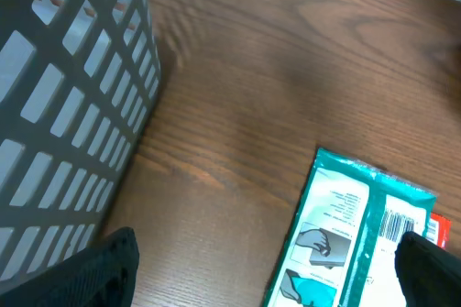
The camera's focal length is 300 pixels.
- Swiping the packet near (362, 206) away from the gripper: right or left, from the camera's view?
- Right
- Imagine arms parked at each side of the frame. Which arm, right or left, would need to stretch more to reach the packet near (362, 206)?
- Left
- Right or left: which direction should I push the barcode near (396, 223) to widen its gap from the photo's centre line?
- Right
